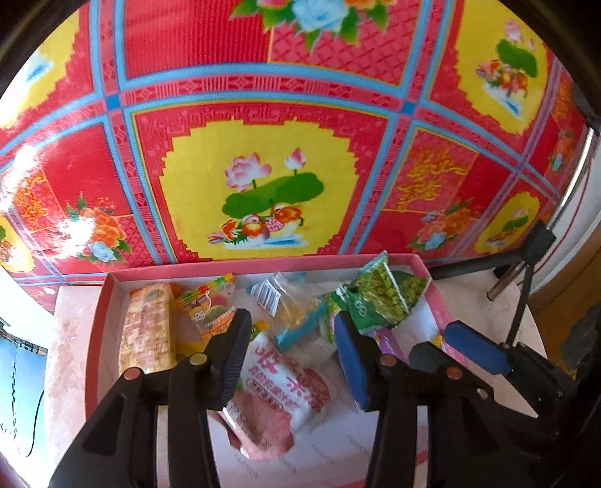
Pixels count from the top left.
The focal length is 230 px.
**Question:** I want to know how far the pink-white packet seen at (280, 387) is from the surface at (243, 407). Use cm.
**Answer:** 2.5 cm

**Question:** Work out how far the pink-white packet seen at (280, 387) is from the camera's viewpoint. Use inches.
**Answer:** 4.7 in

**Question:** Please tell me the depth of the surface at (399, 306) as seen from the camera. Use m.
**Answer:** 0.135 m

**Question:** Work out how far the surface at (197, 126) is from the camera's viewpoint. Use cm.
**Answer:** 8.8 cm

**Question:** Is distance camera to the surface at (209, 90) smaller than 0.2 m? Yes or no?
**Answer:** yes

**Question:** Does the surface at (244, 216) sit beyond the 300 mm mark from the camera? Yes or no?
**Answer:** no

